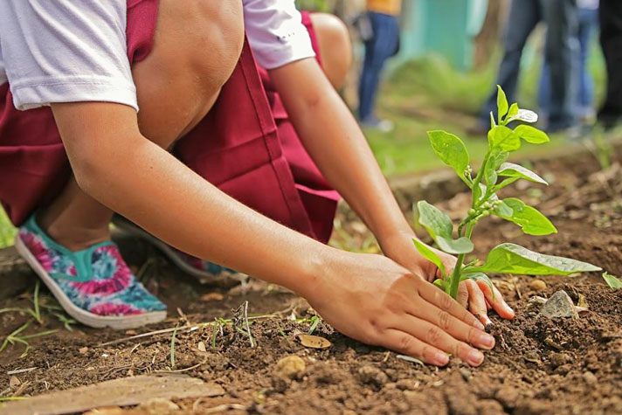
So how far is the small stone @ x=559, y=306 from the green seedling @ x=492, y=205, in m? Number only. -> 0.148
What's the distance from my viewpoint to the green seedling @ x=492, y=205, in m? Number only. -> 0.936
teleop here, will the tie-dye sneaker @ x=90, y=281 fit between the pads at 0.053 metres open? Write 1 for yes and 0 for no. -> 0
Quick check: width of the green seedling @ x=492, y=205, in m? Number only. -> 0.171
